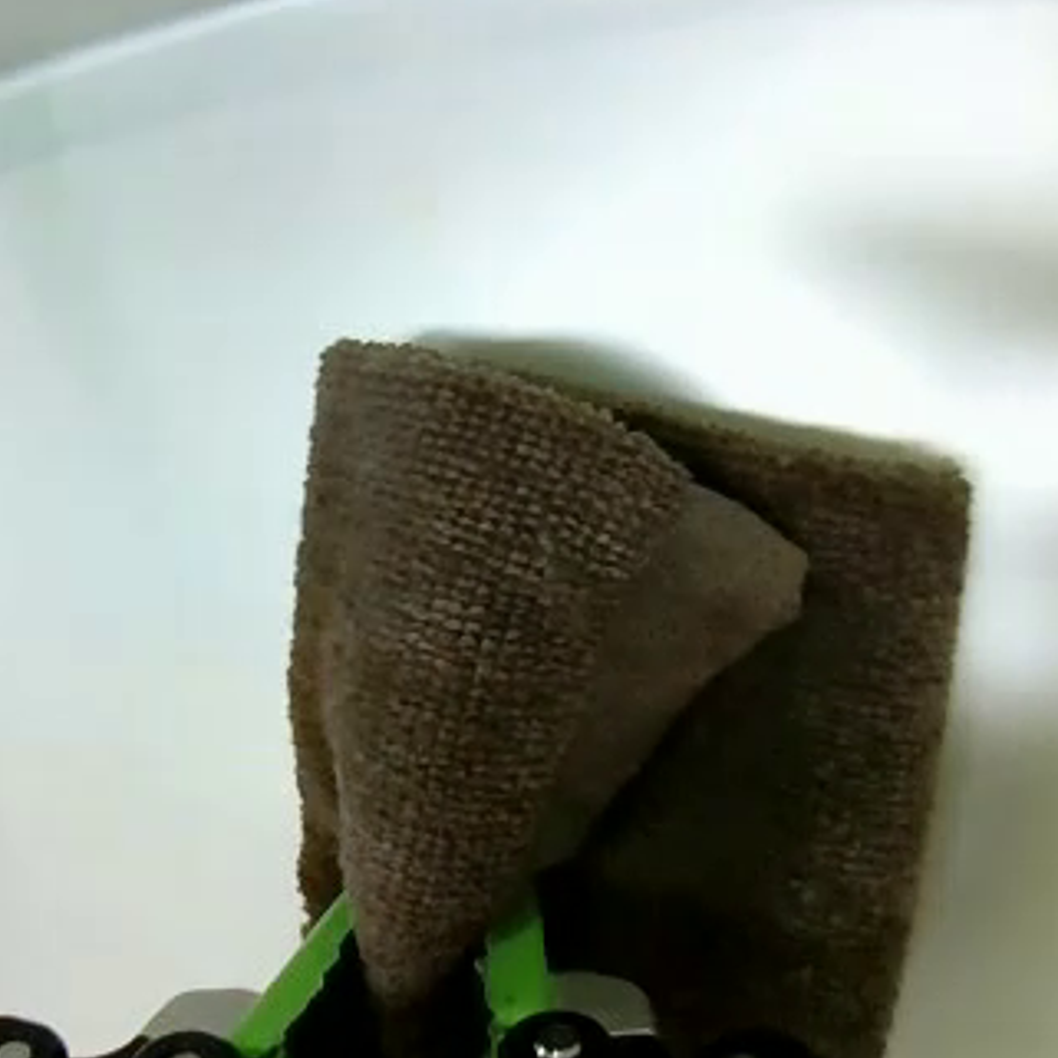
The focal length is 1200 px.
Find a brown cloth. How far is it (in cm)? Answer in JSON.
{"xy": [558, 667], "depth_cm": 11.5}
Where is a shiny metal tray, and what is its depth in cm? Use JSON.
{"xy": [967, 97], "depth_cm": 12.2}
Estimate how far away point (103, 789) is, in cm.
19.2
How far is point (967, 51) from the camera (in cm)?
12.0
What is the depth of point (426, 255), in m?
0.154
